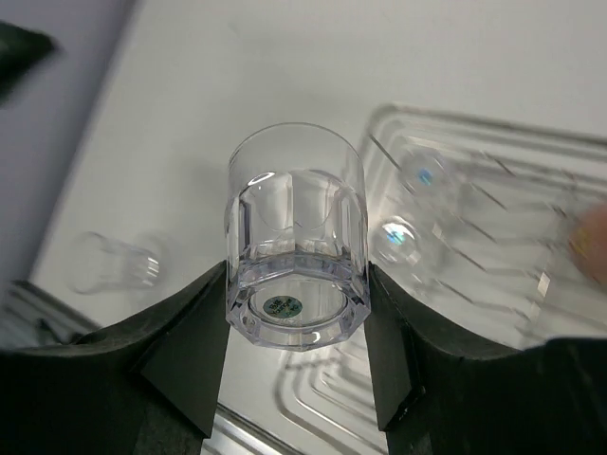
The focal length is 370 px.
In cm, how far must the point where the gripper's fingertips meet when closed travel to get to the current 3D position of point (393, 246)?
30.6

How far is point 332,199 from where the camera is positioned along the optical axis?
0.137m

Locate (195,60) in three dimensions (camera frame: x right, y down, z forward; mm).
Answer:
(-194, -279, 624)

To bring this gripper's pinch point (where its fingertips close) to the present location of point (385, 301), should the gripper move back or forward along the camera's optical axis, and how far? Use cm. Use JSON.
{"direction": "back", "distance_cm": 4.7}

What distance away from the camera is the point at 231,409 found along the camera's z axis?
1.571 ft

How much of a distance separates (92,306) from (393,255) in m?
0.497

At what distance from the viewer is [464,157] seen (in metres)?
0.426

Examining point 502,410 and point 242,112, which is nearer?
point 502,410

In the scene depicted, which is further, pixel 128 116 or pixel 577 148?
pixel 128 116

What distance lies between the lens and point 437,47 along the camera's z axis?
0.464m

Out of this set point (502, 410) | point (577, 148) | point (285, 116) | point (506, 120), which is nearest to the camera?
point (502, 410)

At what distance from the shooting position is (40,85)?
25.10 inches

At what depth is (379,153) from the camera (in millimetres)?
467

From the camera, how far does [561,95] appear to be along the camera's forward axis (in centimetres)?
40.0

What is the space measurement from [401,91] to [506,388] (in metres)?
0.477

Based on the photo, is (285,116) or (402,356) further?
(285,116)

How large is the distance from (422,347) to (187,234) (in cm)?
53.2

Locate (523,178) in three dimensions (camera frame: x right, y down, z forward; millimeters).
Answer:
(228, -50, 398)

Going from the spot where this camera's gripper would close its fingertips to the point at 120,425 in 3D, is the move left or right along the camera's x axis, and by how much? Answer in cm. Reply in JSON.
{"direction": "left", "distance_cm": 2.8}

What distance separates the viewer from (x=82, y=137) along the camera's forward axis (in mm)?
722

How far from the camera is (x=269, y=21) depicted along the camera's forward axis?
1.895 ft

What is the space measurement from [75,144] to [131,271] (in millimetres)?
316

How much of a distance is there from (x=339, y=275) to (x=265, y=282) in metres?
0.024

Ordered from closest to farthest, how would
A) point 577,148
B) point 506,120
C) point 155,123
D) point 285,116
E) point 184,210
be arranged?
point 577,148 < point 506,120 < point 285,116 < point 184,210 < point 155,123

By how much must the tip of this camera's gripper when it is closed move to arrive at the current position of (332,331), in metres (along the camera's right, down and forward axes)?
(0.013, 0.021, -0.011)

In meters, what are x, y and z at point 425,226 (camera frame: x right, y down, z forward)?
(0.131, 0.001, 0.428)

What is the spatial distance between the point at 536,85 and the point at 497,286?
228 millimetres
